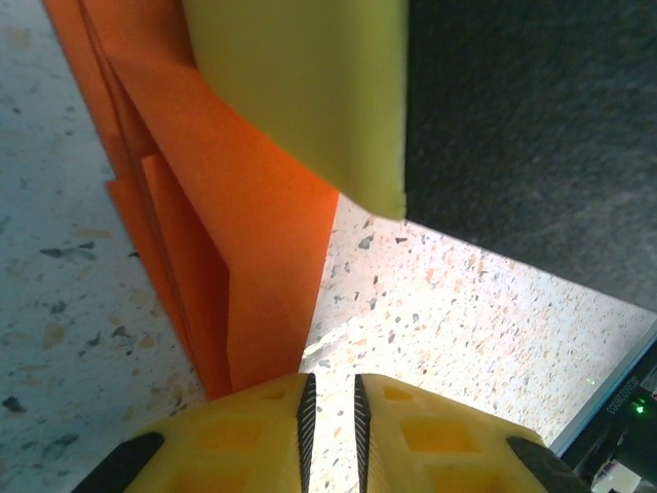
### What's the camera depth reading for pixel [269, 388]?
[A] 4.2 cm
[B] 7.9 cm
B

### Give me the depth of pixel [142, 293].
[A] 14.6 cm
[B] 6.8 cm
B

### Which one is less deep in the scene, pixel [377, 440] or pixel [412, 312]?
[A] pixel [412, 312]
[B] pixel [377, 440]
B

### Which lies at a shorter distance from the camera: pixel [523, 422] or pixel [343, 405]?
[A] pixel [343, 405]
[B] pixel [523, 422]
A

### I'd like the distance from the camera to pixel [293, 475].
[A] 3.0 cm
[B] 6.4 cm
B

